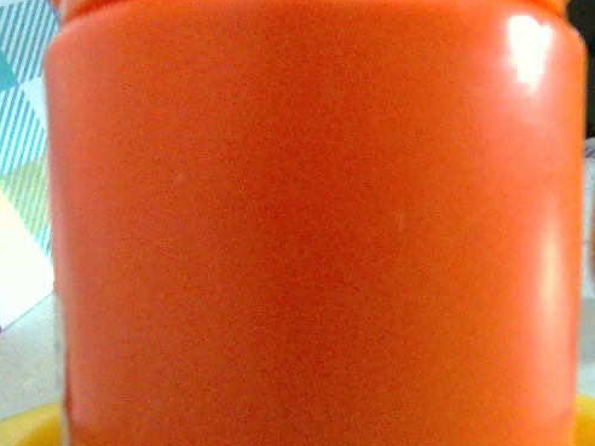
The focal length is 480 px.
Is the spot at pixel column 487, row 12 in excess of 2 centimeters from the lens? (Y/N)
Answer:
Y
Is the spot at pixel column 161, row 415 in excess of 6.4 centimeters from the lens? (Y/N)
Answer:
N
Is the spot at pixel column 212, row 295 in excess of 8.9 centimeters from the lens? (Y/N)
Answer:
N
Is the spot at pixel column 477, row 28 in excess of 1.7 centimeters from the lens? (Y/N)
Answer:
Y
